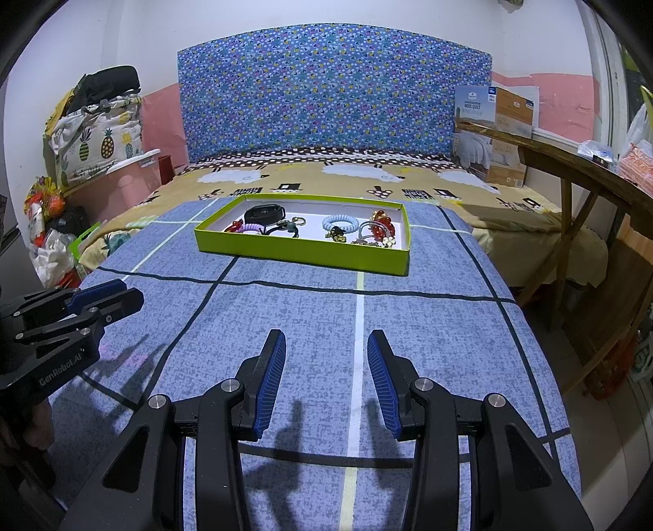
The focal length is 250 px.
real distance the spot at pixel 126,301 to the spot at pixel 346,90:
1.451 meters
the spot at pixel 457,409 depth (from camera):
0.066 meters
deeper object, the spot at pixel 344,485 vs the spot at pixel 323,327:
the spot at pixel 323,327
